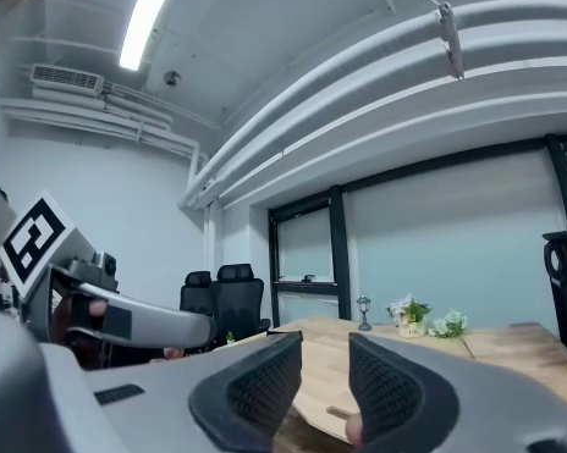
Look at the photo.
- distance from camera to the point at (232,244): 2.282m
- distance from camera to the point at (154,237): 2.221m
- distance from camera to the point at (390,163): 1.116m
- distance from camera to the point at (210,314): 1.581m
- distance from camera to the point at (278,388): 0.078m
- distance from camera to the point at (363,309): 0.837m
